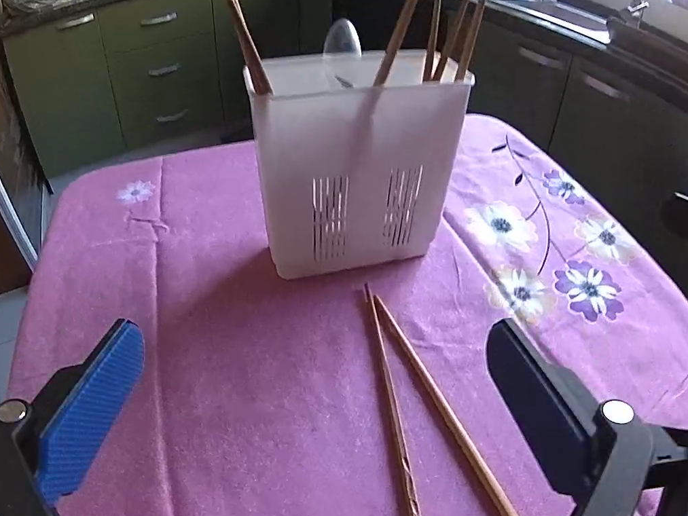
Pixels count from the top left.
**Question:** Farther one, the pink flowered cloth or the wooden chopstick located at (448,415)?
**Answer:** wooden chopstick

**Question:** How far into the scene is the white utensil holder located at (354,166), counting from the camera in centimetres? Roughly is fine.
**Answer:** 27

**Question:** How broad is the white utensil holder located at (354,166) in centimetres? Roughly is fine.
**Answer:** 14

